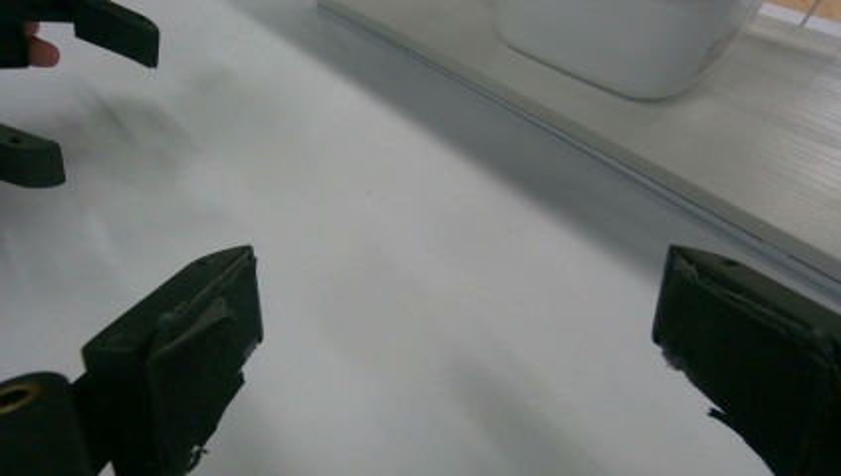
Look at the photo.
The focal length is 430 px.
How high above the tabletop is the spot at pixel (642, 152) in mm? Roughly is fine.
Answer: 17
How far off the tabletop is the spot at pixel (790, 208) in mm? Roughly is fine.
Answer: 17
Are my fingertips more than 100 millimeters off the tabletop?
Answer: No
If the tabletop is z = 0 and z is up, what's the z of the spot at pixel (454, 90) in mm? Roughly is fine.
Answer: 0
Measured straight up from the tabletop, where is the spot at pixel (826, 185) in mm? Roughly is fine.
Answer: 17
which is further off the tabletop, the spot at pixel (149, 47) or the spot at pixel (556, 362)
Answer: spot at pixel (149, 47)
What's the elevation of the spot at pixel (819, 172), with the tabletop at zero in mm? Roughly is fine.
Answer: 17
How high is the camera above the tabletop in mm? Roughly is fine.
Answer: 165
